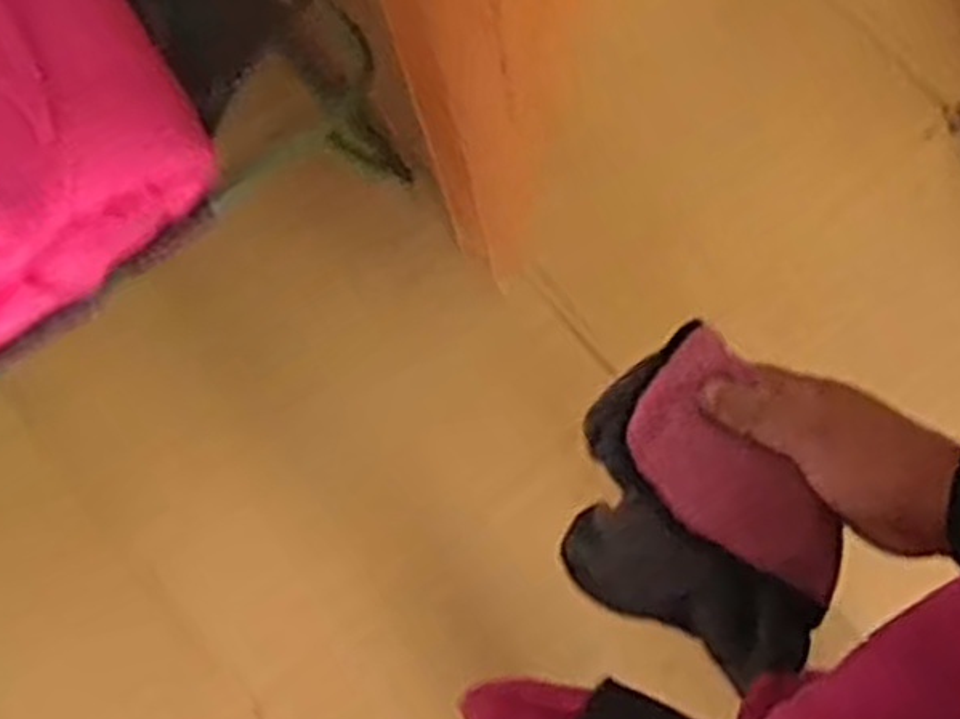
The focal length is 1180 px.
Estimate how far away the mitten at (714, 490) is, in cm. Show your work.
Opposite edges: (596, 398), (808, 655)
Real size ≈ 15.9 cm
Apparent size = √((808 − 596)² + (655 − 398)²) = 333 px
Distance = focal length × real size / apparent size = 1180 × 15.9 / 333 = 56.3 cm
